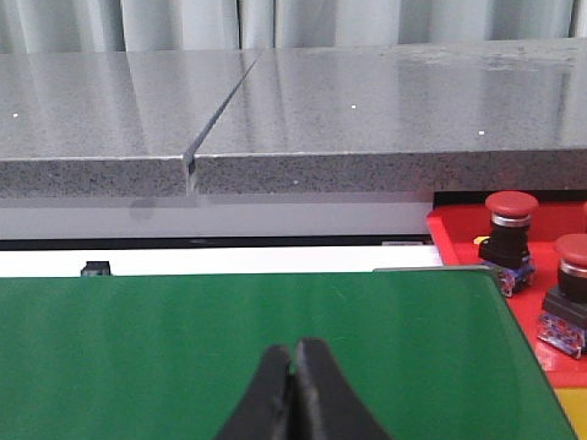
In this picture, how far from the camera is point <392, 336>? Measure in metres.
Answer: About 0.323 m.
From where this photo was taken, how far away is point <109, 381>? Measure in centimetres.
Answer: Close to 29.8 cm.
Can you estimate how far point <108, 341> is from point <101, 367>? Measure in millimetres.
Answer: That's roughly 22 mm.
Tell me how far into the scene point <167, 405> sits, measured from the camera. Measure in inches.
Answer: The camera is 11.1 in from point <167, 405>.
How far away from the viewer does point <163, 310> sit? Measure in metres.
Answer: 0.353 m, roughly.
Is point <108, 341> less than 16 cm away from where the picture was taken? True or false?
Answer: false
